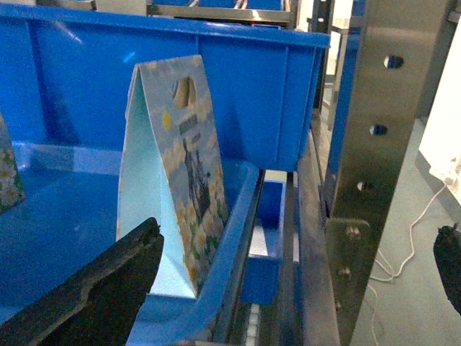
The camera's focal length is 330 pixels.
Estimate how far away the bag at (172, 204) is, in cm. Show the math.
True size: about 16.6 cm
Edges: (169, 295), (178, 58)
Apparent size = sqrt((178 - 169)^2 + (295 - 58)^2) = 237 px
Depth = focal length * true size / apparent size = 330 * 16.6 / 237 = 23.1 cm
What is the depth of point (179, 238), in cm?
21.0
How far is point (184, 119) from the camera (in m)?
0.237
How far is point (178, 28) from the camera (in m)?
0.348
